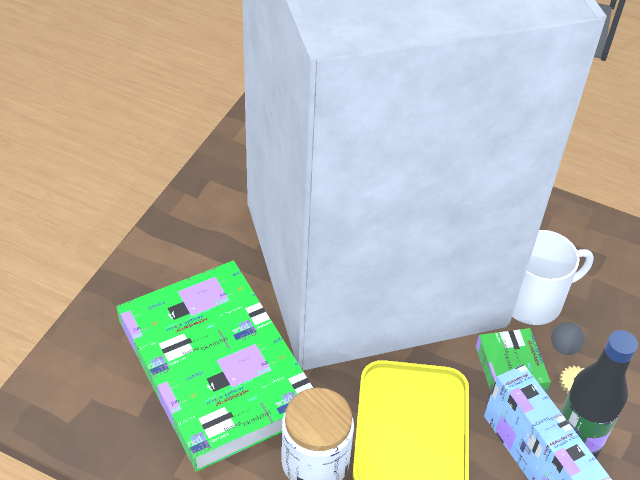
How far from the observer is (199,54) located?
3025 mm

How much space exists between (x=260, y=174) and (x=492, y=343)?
1.211ft

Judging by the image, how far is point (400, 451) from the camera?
3.951ft

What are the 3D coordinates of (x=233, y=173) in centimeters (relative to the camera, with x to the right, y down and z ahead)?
(-13.0, -10.0, 149.7)

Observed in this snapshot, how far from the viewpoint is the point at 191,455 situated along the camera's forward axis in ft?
3.824

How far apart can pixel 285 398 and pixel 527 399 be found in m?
0.287

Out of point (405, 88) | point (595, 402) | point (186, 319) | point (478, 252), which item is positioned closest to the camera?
point (405, 88)

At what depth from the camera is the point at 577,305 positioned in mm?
1361

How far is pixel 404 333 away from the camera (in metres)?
1.276

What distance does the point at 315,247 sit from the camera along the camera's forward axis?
1092mm

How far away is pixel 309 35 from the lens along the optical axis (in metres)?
0.914

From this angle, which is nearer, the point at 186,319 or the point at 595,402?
the point at 595,402

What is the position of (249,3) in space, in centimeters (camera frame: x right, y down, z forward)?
(-8.1, -27.1, 114.2)

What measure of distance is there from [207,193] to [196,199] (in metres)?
0.020

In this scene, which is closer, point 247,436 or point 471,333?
point 247,436

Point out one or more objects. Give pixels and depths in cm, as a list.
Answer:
- ball (567,338): 127.8 cm
- mug (549,263): 135.7 cm

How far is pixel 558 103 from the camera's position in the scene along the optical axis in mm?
1021

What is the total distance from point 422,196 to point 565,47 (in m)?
0.219
